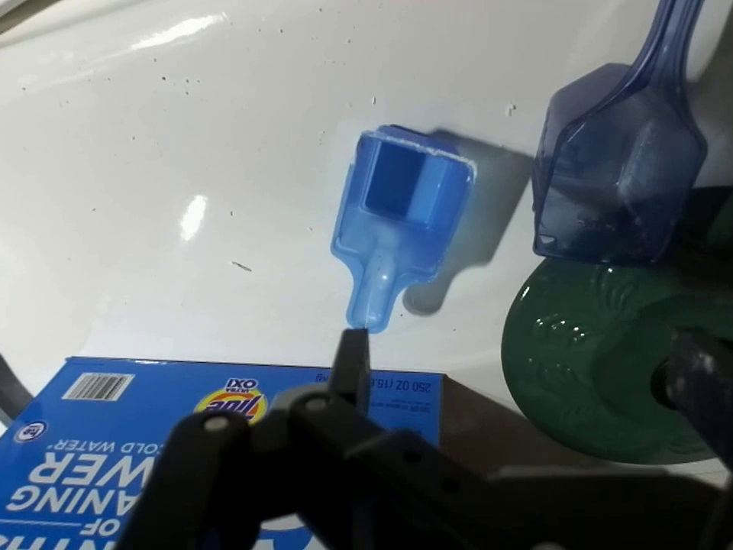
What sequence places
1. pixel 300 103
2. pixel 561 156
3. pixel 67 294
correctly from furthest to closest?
1. pixel 67 294
2. pixel 300 103
3. pixel 561 156

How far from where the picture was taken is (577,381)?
1.249 ft

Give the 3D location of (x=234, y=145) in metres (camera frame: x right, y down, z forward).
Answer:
(-0.077, -0.076, 0.338)

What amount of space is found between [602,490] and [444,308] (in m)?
0.29

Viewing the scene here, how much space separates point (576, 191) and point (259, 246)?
8.21 inches

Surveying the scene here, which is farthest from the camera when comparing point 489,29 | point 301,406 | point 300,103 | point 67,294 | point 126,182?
point 67,294

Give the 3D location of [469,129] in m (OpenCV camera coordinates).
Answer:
(0.058, -0.082, 0.311)

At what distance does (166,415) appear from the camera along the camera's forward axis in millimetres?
392

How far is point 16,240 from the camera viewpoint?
0.40m

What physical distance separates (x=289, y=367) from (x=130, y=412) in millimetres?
110

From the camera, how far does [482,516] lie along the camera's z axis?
7.4 cm

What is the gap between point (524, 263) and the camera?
355mm

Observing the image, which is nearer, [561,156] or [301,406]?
[301,406]

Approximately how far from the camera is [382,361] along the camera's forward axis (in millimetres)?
417

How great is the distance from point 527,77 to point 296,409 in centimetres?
24.1

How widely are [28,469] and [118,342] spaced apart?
0.11 meters

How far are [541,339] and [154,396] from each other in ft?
0.90

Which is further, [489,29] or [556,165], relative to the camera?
[489,29]

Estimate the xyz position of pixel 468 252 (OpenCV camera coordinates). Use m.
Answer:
(0.066, -0.015, 0.357)

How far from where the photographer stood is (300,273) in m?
0.38

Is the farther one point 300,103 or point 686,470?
point 686,470

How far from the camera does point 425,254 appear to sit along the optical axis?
31.6 centimetres

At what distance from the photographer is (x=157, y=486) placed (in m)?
0.10
